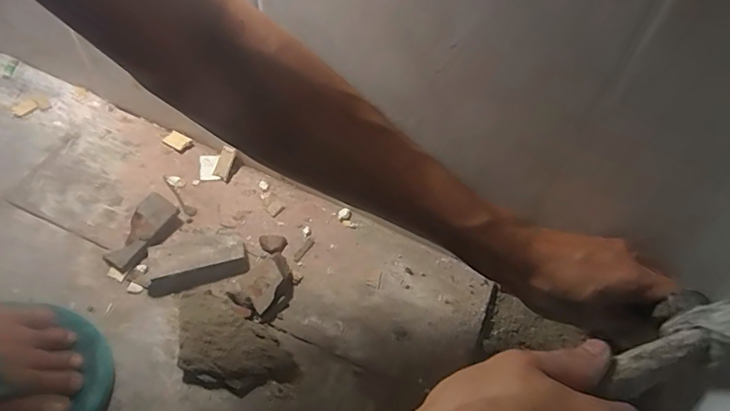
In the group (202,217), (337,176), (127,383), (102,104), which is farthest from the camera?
(102,104)

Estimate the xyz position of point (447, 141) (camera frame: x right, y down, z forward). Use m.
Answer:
(0.063, -0.050, 0.371)

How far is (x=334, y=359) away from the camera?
43.6cm

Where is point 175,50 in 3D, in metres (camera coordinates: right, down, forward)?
(-0.101, -0.083, 0.256)

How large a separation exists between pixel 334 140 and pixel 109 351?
288 mm

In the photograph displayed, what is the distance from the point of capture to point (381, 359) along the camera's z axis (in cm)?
43.9

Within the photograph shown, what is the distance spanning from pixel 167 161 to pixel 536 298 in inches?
16.53

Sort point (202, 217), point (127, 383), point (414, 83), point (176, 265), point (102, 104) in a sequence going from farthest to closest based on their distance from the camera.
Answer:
point (102, 104), point (202, 217), point (176, 265), point (127, 383), point (414, 83)

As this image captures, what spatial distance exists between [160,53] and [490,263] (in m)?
0.243

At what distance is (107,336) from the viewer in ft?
1.413

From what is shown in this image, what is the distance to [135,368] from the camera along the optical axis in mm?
418

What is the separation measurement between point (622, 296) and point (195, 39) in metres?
0.321

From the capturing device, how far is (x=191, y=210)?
512 mm

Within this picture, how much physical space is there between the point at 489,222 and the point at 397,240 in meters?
0.194

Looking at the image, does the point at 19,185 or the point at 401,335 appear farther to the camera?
the point at 19,185

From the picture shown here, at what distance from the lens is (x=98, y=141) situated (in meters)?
0.562

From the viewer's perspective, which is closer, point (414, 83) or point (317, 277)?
point (414, 83)

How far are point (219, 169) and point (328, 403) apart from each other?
0.914 ft

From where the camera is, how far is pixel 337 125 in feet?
0.967

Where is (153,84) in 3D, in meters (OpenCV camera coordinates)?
(-0.121, -0.069, 0.274)

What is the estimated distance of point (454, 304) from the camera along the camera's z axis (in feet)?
1.559

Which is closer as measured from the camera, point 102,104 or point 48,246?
point 48,246

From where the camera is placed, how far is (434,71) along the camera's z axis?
0.341 m
